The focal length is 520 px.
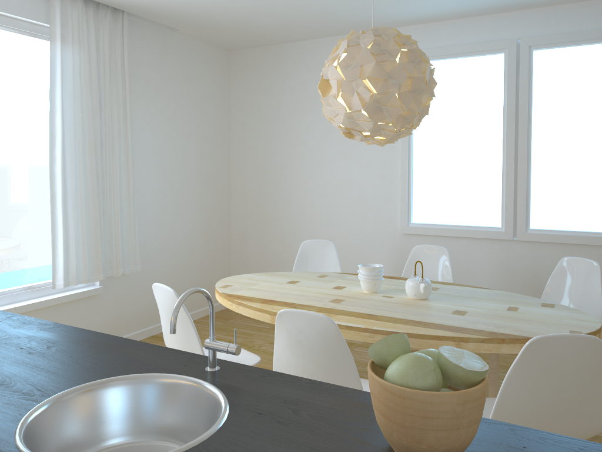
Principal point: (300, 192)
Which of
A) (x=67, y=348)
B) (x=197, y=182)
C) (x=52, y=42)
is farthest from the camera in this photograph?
(x=197, y=182)

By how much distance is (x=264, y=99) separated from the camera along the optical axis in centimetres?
527

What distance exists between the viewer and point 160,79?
4.60m

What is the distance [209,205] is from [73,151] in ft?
5.60

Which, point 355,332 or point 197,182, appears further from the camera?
point 197,182

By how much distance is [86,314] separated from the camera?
3971 mm

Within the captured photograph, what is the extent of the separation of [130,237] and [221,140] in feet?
5.07

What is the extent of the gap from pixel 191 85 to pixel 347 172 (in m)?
1.69

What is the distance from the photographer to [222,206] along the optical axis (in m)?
5.41

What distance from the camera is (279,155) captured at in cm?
521

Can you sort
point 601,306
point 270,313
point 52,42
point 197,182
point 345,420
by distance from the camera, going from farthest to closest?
point 197,182 → point 52,42 → point 601,306 → point 270,313 → point 345,420

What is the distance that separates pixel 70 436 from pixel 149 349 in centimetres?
32

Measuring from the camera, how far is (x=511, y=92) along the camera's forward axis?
4092mm

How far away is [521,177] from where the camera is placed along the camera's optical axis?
408cm

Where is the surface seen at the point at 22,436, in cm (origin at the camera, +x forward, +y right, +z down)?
(96, -51, 45)

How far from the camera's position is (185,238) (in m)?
4.92

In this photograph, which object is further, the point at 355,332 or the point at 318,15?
the point at 318,15

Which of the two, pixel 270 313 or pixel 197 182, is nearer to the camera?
pixel 270 313

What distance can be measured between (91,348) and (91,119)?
9.15 ft

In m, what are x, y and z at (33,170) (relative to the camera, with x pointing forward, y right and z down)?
(3.67, -1.89, -0.16)

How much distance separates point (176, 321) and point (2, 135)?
2.95 m

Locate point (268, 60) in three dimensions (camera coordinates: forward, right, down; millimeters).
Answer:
(5234, -322, -1329)

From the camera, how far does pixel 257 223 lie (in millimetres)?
5374
